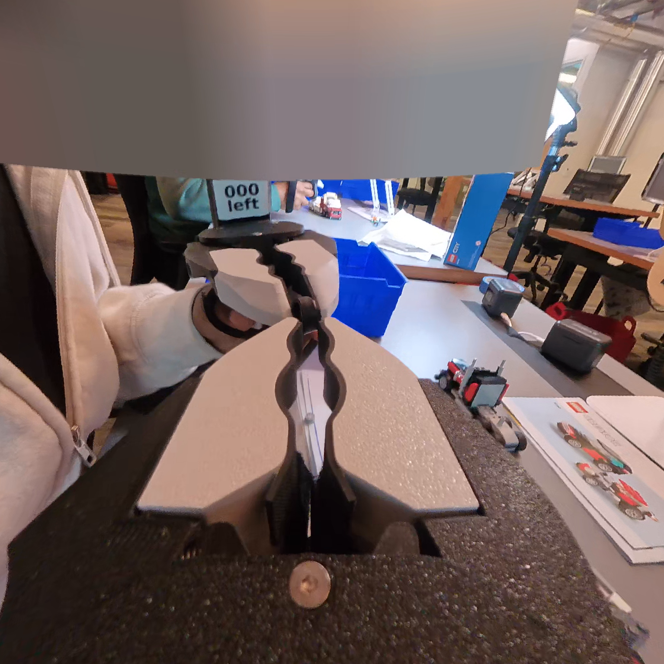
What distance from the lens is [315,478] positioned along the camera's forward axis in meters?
0.31

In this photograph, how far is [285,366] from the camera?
0.10 metres

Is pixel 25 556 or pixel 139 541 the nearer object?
pixel 139 541

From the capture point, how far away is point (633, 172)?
4692mm

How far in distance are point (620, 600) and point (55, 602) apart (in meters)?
0.33

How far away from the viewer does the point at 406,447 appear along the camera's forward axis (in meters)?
0.08

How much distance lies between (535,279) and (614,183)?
0.93 m

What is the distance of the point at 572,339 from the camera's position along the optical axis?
573mm

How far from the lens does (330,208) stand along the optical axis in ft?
3.90

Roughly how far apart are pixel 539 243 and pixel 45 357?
2.86 meters

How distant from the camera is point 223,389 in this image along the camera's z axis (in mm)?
89

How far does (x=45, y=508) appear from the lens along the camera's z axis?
7.85 inches

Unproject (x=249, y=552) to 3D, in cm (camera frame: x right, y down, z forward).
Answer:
(-5.9, 15.7, 23.9)

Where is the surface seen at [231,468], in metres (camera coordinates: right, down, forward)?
(-0.021, 0.028, 0.069)

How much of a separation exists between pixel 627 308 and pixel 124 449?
10.175 feet

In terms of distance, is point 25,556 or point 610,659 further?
point 25,556

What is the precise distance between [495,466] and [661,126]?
6383mm

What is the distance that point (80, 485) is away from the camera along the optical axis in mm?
63

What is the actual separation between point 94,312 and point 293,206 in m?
0.99

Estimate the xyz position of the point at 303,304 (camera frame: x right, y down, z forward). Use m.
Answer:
(-0.013, -0.011, 0.144)
